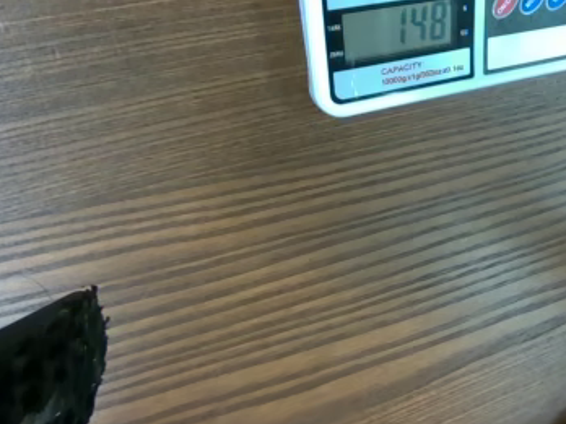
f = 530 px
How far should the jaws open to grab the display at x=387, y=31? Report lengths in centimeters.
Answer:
1.9cm
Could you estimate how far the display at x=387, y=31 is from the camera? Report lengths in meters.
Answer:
0.212m
